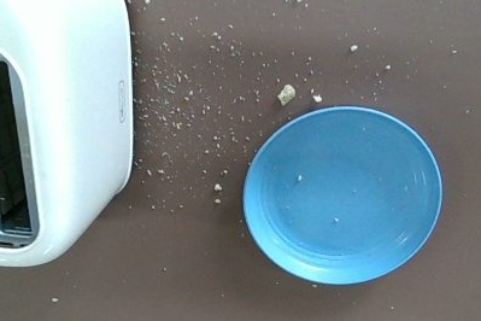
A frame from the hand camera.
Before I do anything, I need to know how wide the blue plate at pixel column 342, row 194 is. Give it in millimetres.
195 mm, roughly.

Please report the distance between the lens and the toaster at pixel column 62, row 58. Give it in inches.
Looks like 11.9 in.

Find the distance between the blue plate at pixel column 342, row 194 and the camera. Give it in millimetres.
It's 485 mm away.

